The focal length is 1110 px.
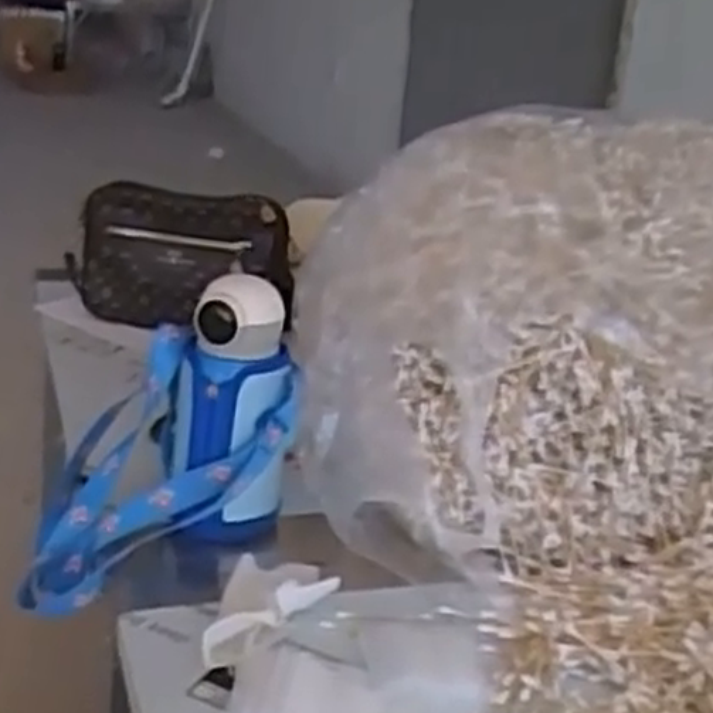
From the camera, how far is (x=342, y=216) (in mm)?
998

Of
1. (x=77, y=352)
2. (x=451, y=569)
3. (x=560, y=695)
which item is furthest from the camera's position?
(x=77, y=352)

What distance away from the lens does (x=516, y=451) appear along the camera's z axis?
877mm

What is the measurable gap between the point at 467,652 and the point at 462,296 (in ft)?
0.893

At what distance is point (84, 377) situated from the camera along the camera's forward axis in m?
1.253

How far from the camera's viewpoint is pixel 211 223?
1300 mm

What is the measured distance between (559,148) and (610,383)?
212mm

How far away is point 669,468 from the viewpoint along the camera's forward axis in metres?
0.931

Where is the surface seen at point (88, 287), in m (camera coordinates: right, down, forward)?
(-0.331, -0.086, 1.353)

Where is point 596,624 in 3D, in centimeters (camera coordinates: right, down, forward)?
(16.9, 19.0, 83.0)

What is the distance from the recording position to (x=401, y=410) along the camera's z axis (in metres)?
0.905

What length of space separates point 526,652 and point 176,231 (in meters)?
0.688

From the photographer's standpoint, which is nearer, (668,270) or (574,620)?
(574,620)

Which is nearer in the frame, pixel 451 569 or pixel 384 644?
pixel 384 644

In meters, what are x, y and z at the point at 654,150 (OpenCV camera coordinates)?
(0.255, -0.178, 0.973)

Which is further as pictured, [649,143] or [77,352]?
[77,352]

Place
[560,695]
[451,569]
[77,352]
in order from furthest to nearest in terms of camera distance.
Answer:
[77,352] → [451,569] → [560,695]

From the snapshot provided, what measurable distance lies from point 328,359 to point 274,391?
62mm

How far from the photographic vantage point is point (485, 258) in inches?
36.01

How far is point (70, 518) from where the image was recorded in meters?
0.919

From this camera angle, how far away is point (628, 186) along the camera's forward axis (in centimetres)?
96.0

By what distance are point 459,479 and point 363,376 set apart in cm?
13.2

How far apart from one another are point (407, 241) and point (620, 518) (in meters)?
0.277
